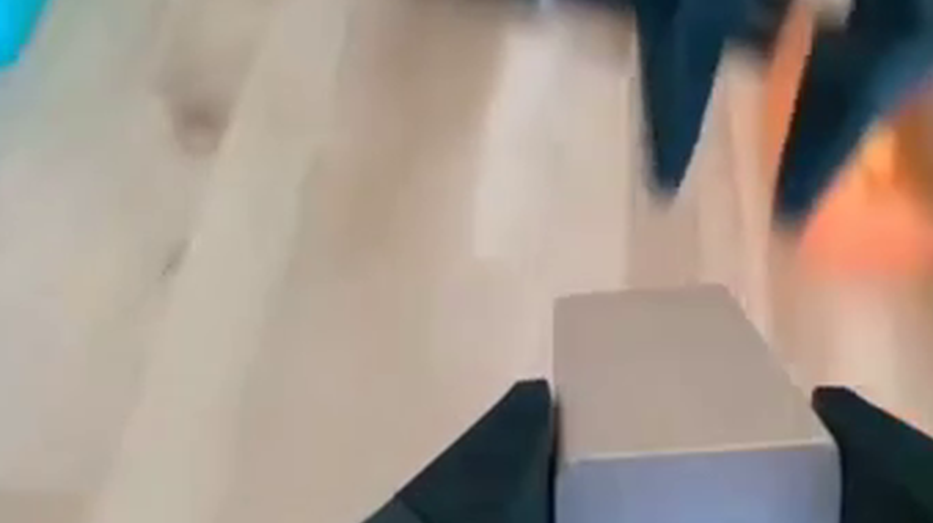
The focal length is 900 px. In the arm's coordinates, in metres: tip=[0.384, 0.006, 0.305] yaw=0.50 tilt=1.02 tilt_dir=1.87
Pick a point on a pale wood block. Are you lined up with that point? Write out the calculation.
Pale wood block: at (681, 480)
Where the gripper would land if lowered straight down: (673, 438)
Gap right in the image: about -0.005 m
Gap up in the image: about -0.012 m
Image right, in the arm's axes = (cos(yaw), sin(yaw)) = (cos(0.50), sin(0.50)) = (0.878, 0.479)
Image up, in the arm's axes = (-sin(yaw), cos(yaw)) = (-0.479, 0.878)
Move = gap right * image right + gap up * image up = -0.005 * (0.878, 0.479) + (-0.012) * (-0.479, 0.878) = (0.001, -0.013) m
Goal = tip + move = (0.384, 0.006) + (0.001, -0.013) = (0.385, -0.007) m
Distance to move = sqrt(0.001^2 + (-0.013)^2) = 0.013 m
Lined up (within 0.02 m)? 0.013 < 0.02, so yes
